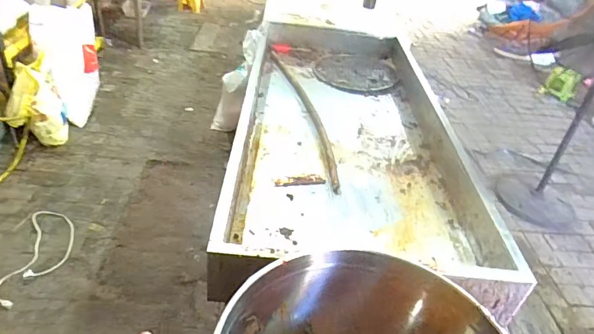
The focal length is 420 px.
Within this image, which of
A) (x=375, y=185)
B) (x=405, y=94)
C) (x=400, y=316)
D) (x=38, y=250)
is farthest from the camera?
(x=405, y=94)

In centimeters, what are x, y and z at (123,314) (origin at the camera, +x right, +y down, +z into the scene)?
(-72.9, 61.7, 176.9)

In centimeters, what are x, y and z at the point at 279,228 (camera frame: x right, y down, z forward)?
(-5.5, 18.8, 129.4)

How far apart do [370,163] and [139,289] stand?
1.151m

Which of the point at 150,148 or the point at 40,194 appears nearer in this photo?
the point at 40,194

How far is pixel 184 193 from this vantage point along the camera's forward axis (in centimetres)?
236.5

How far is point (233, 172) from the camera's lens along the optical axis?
4.053ft

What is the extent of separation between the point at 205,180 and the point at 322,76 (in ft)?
2.909

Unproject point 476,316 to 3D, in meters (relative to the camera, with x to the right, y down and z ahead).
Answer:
(0.337, 0.281, 0.792)

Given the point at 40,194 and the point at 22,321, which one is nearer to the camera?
the point at 22,321

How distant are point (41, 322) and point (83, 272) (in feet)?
0.887

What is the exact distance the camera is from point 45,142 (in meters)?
2.526

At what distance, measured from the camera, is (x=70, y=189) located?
7.574 ft

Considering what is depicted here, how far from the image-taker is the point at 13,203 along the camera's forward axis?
7.048 feet

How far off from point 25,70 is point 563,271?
3.138 m

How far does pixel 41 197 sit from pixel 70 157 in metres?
0.391

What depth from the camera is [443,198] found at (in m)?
1.514

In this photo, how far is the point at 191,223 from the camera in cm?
216.2

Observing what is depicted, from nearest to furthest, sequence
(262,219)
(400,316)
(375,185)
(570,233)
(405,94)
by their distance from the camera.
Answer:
(400,316) → (262,219) → (375,185) → (405,94) → (570,233)

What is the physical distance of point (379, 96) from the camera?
2169mm

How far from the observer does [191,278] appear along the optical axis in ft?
6.188

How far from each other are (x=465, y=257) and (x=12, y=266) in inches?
72.84

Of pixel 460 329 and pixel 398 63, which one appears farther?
pixel 398 63
